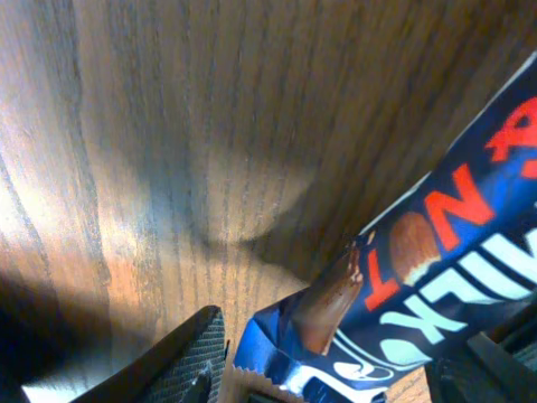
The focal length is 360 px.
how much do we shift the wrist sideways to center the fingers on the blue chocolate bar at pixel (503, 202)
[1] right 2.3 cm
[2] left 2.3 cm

[1] right 2.3 cm

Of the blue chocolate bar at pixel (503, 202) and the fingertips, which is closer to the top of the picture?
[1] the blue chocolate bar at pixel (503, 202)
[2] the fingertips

[1] the blue chocolate bar at pixel (503, 202)

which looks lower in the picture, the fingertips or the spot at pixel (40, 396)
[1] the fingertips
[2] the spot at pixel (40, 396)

[2] the spot at pixel (40, 396)

